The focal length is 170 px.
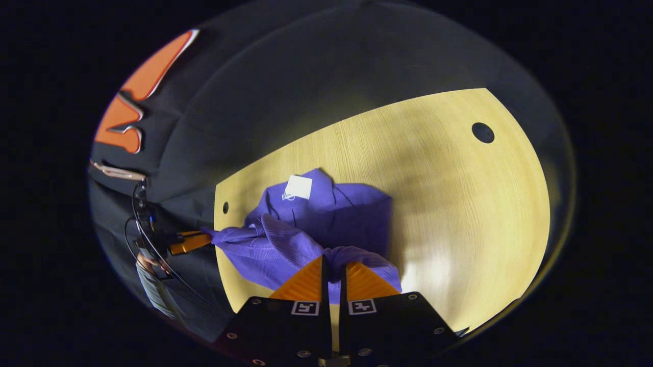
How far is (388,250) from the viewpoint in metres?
0.251

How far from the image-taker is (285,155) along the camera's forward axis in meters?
0.433

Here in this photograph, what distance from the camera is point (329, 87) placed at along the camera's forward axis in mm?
217

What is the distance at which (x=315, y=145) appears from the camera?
391mm

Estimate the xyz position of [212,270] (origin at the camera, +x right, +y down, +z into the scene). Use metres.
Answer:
(-0.809, 0.658, 0.790)

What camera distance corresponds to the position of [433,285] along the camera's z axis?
185 mm

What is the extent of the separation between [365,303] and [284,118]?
33.5cm

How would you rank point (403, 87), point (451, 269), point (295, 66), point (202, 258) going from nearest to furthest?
1. point (295, 66)
2. point (451, 269)
3. point (403, 87)
4. point (202, 258)

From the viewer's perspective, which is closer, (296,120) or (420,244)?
(420,244)

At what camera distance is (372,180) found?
0.986 ft

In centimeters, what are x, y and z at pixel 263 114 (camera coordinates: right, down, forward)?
(-11.7, -15.2, 25.5)

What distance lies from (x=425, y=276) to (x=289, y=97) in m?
0.406

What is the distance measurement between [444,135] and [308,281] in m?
0.345

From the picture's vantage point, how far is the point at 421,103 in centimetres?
27.9

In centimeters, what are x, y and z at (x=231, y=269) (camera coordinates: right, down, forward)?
(-34.7, 33.3, 44.9)

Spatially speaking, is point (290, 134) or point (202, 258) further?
point (202, 258)

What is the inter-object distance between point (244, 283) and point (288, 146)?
0.528 m

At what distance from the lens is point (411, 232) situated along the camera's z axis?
0.241 m

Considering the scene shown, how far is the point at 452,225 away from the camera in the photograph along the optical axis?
0.208 metres

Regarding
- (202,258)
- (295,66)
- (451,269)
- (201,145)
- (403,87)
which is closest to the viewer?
(295,66)

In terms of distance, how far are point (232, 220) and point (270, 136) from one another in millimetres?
370

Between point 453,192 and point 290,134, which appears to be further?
point 290,134

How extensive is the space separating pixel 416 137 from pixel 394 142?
0.154 ft
